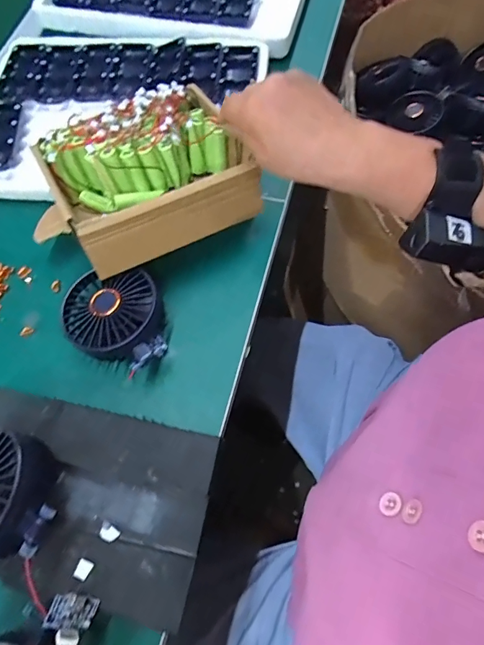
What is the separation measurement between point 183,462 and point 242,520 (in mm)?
705

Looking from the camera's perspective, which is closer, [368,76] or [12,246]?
[12,246]

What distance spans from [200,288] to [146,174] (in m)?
0.119

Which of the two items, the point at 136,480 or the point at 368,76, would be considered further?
the point at 368,76

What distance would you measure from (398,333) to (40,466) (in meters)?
0.475

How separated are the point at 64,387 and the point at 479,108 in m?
0.692

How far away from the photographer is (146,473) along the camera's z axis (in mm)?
327

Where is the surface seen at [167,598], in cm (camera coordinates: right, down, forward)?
(-5.2, 19.3, 29.6)

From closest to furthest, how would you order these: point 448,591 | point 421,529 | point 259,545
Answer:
point 448,591
point 421,529
point 259,545

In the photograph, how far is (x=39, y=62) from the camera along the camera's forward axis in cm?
50.3

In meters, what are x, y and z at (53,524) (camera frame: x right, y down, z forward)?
(-0.139, 0.150, 0.312)

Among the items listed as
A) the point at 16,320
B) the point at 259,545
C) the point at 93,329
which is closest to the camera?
the point at 93,329

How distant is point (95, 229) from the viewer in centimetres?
33.9

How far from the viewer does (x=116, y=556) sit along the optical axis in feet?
1.001

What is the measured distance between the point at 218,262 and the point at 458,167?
0.225 meters

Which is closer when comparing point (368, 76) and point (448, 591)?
point (448, 591)

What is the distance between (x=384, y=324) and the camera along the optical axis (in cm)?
61.1

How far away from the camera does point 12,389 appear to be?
0.386 m

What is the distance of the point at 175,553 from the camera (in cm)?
31.2

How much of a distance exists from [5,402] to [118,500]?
0.462 ft

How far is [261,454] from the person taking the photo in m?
1.065

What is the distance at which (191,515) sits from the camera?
324 millimetres

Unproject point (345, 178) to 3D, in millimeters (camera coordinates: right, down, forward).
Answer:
(80, -111, 325)
